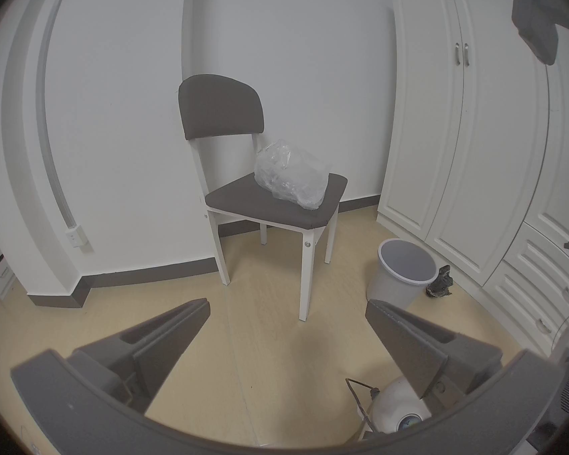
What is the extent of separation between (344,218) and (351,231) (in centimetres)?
15.3

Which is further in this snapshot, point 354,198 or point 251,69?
point 354,198

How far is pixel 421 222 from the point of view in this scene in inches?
31.86

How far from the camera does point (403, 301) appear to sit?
50.6 cm

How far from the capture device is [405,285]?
1.506ft

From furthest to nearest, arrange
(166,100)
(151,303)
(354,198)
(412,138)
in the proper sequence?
(354,198)
(412,138)
(151,303)
(166,100)

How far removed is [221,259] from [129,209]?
426 millimetres

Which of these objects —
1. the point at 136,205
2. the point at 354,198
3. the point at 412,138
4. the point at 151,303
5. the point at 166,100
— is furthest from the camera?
the point at 354,198

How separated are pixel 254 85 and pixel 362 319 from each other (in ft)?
3.717

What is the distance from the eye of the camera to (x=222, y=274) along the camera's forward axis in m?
0.712

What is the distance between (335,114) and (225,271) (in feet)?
3.379

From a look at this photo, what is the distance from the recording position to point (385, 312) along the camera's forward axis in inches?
2.78

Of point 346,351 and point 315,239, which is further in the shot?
point 346,351

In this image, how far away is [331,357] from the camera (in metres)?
0.486

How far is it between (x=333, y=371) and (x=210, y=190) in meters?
0.933

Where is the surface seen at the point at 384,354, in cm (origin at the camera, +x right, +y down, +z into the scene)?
(34.2, 44.0, 46.8)

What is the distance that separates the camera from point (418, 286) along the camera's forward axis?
448mm

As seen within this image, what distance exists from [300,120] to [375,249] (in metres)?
0.837

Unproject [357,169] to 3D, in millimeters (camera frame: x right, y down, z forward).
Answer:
(526, -410, 1140)

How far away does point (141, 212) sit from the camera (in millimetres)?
558

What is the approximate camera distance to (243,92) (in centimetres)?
51.9

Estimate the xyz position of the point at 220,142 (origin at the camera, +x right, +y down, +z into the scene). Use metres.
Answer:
(-0.310, -0.408, 0.747)

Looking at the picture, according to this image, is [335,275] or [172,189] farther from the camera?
[335,275]
